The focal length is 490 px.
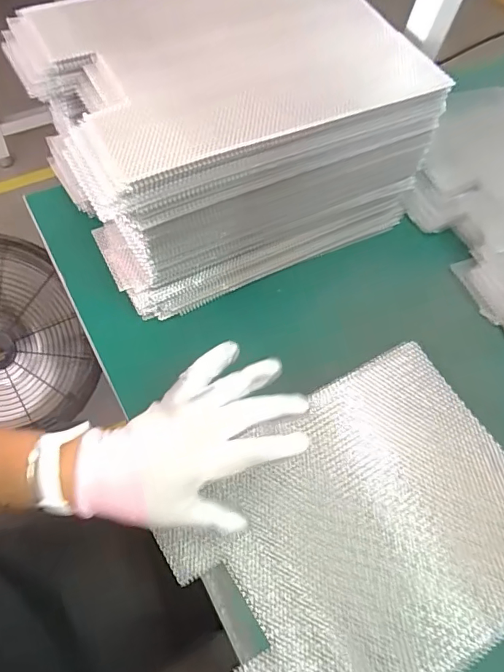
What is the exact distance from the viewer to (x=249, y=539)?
41.0 cm

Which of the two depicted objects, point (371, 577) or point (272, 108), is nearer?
point (371, 577)

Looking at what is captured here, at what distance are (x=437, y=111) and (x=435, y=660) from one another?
49.2 centimetres

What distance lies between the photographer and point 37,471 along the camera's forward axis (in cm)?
33.9

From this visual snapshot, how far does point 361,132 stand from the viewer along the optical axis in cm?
48.1

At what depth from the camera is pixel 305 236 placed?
0.56m

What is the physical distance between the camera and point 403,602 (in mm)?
400

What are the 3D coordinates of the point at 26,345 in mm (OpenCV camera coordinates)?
(-476, 22, 979)

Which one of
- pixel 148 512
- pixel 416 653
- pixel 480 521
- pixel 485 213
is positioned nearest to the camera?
pixel 148 512

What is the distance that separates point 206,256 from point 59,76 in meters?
0.21

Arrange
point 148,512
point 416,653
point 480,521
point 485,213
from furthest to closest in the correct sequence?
point 485,213 → point 480,521 → point 416,653 → point 148,512

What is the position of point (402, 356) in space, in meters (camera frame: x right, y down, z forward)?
(0.150, 0.025, 0.521)

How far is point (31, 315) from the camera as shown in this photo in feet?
3.20

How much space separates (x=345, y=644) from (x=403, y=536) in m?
0.10

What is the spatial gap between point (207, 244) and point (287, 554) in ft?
0.96

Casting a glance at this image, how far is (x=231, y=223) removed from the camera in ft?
1.55

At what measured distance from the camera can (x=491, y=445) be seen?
1.621ft

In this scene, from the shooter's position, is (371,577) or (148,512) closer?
(148,512)

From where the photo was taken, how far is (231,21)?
1.683 feet

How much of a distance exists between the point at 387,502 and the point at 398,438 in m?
0.07

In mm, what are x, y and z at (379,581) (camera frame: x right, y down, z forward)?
(106, 209, 408)

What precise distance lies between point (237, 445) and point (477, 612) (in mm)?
252

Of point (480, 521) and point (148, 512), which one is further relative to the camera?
point (480, 521)
